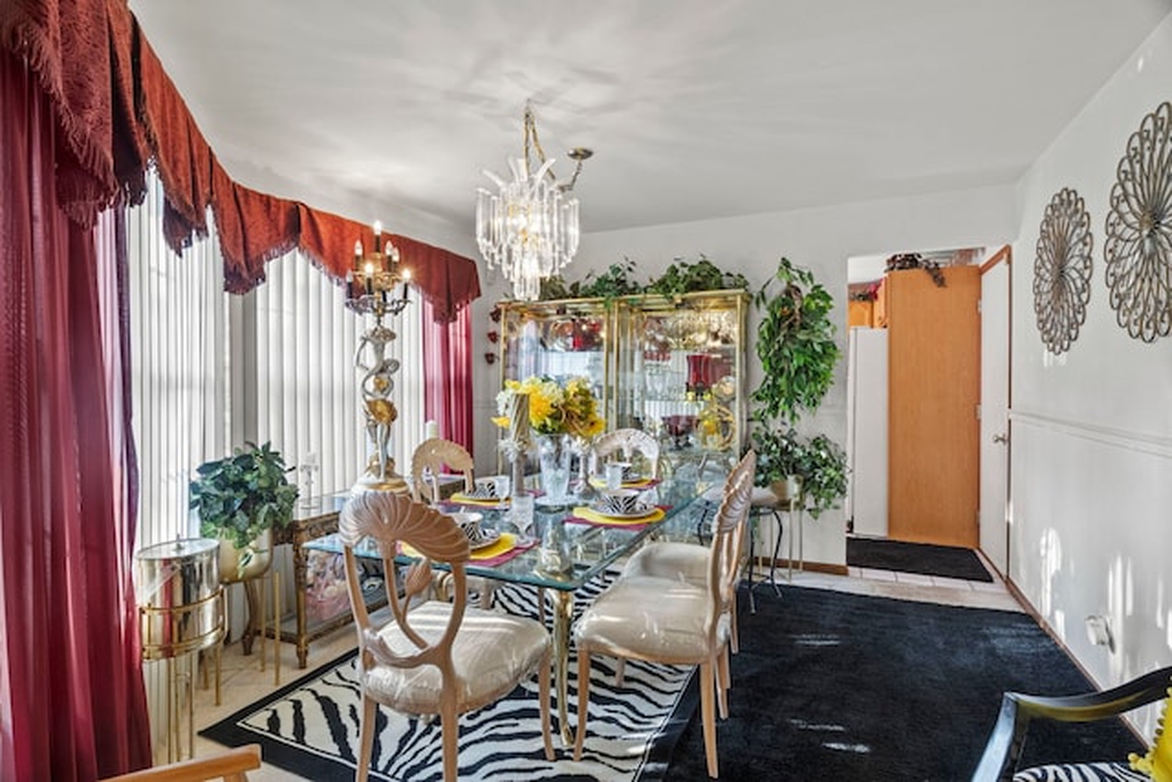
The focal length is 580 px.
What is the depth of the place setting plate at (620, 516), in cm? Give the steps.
Endpoints: (586, 511), (664, 511)
Real span ~ 31.1 cm
Apparent span = 664 - 586 = 78 px
Depth = focal length * real span / apparent span = 580 * 31.1 / 78 = 231.3 cm
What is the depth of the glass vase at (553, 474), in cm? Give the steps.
Endpoints: (553, 434), (553, 505)
Real span ~ 31.0 cm
Apparent span = 505 - 434 = 71 px
Depth = focal length * real span / apparent span = 580 * 31.0 / 71 = 253.2 cm
